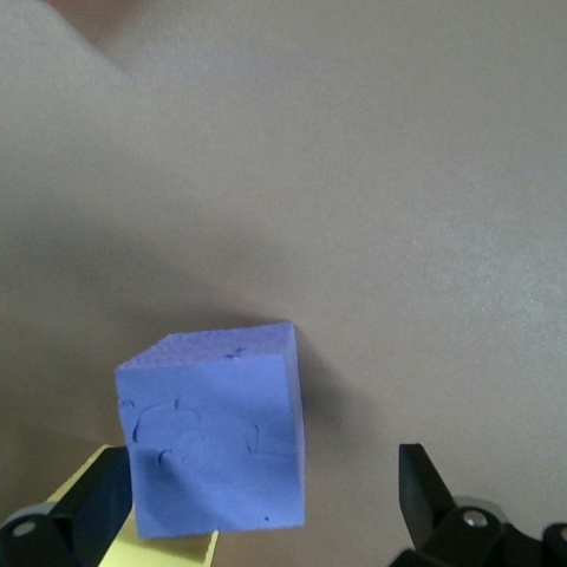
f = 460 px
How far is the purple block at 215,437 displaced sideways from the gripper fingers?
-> 16mm to the left
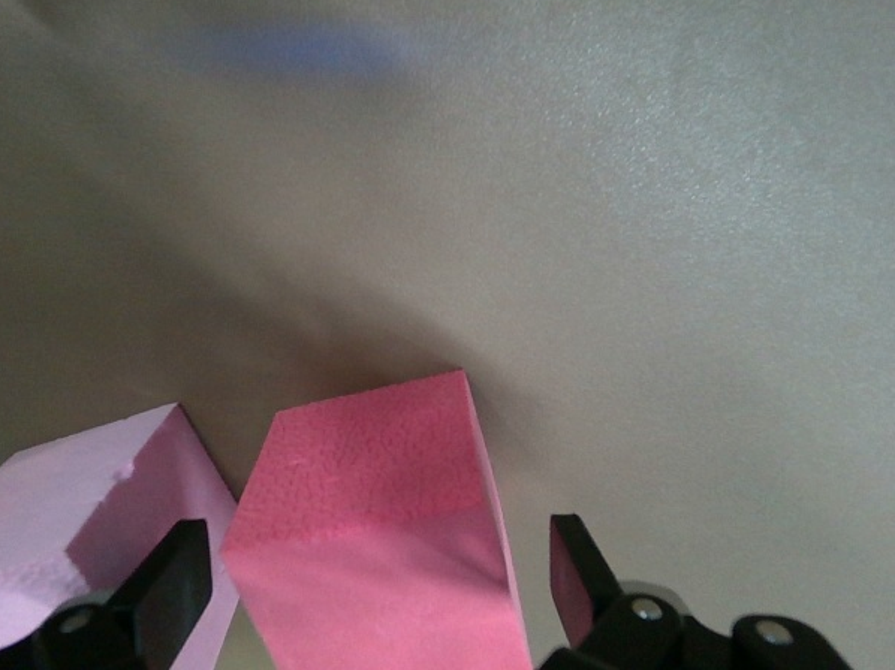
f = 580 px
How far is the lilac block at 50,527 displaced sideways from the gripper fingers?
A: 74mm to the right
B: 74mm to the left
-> B
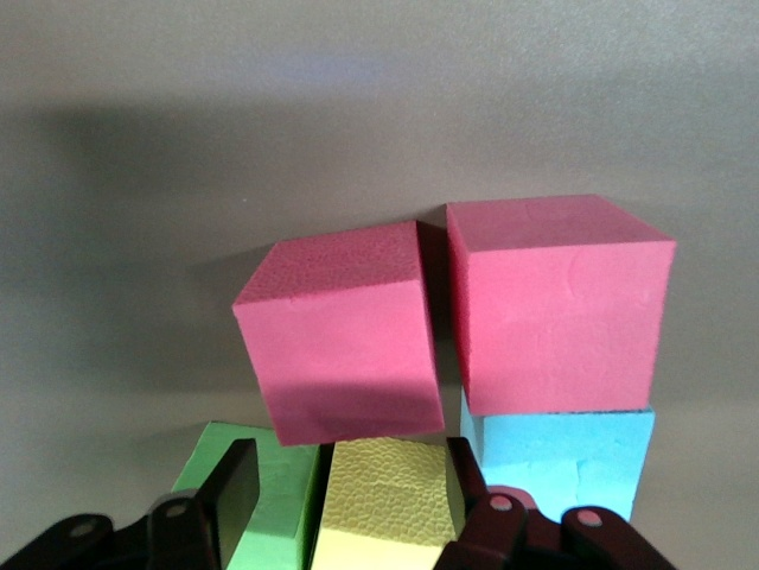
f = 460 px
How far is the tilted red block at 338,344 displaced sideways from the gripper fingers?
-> 3mm to the left
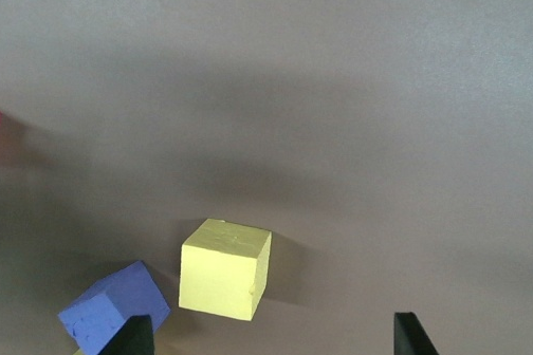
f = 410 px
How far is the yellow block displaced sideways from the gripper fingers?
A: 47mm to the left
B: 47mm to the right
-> A
